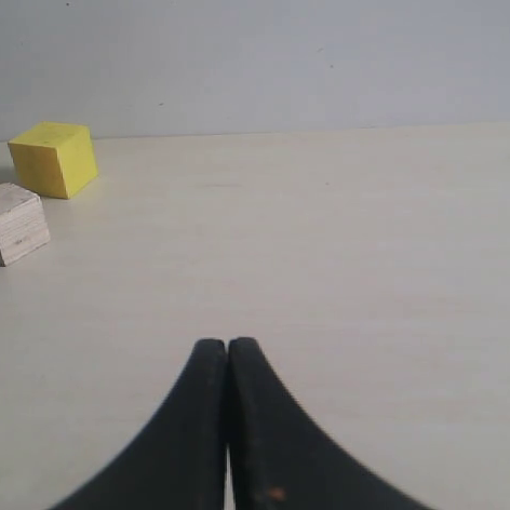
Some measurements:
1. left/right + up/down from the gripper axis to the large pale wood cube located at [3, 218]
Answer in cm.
18.1 cm to the left; 7.7 cm down.
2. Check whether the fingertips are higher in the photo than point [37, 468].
Yes.
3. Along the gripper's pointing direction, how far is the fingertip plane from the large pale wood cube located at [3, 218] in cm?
33.2 cm.
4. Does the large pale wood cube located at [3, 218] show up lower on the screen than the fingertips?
No.
